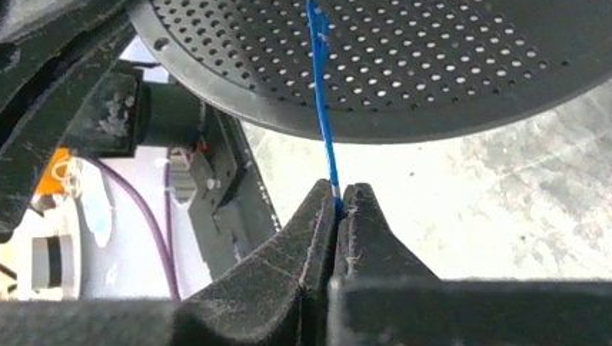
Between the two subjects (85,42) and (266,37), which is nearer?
(266,37)

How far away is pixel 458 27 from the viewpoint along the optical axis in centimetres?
15.7

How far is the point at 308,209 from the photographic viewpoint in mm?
121

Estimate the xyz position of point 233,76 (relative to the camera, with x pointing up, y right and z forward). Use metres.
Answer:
(0.027, -0.019, 0.172)

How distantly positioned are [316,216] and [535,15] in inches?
3.19

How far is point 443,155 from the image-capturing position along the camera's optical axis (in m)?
0.36

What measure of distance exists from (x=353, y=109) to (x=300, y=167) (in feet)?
1.10

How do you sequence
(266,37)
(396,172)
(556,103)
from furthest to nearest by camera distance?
(396,172)
(266,37)
(556,103)

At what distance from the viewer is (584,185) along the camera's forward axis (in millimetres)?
281

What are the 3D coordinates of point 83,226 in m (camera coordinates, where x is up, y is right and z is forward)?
(-0.077, -0.327, 0.969)

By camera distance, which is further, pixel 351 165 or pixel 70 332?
pixel 351 165

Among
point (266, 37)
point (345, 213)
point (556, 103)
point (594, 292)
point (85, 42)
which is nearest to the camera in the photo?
point (594, 292)

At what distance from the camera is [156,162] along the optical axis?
2.410 feet

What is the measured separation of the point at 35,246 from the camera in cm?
97.8

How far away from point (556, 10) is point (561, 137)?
0.524 feet

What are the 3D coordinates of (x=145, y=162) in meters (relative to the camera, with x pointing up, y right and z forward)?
(0.014, -0.188, 0.760)

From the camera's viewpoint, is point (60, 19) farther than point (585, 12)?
Yes

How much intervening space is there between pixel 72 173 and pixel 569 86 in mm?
988

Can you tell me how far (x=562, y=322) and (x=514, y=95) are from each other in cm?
12.0

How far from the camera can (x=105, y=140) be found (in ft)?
1.80

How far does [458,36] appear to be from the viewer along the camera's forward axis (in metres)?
0.15

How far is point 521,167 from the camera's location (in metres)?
0.31
